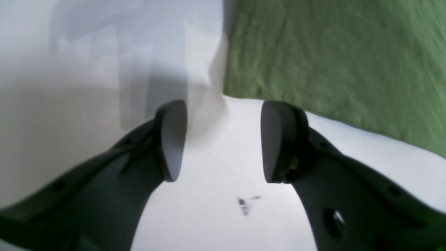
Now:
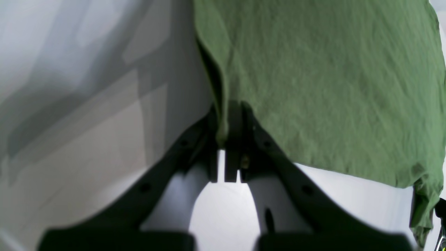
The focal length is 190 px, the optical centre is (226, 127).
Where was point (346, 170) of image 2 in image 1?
[401, 137]
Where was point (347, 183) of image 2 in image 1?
[400, 152]
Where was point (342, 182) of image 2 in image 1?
[394, 150]
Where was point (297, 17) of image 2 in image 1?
out of view
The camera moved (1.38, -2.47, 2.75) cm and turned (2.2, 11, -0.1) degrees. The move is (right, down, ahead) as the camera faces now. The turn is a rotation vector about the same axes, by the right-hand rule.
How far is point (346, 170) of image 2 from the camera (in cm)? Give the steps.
In image 1: (401, 137)
Lens distortion: small
Corrected for the turn = (401, 137) rotated by (-2.2, -11, 0.1) degrees = (343, 143)
Disparity in y = 143 - 170 = -27 px
Pixels from centre = 143 - 127 = 16 px
Depth = (focal length * move down - pixels from centre * move ahead) / disparity = (190 * (-2.47) - 16 * 2.75) / (-27) = (-469.3 - 44) / (-27) = -513.3 / (-27) = 19.0 cm
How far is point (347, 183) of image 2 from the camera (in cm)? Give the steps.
In image 1: (400, 152)
Lens distortion: small
Corrected for the turn = (400, 152) rotated by (-2.2, -11, 0.1) degrees = (343, 156)
Disparity in y = 156 - 183 = -27 px
Pixels from centre = 156 - 127 = 29 px
Depth = (focal length * move down - pixels from centre * move ahead) / disparity = (190 * (-2.47) - 29 * 2.75) / (-27) = (-469.3 - 79.75) / (-27) = -549.05 / (-27) = 20.3 cm
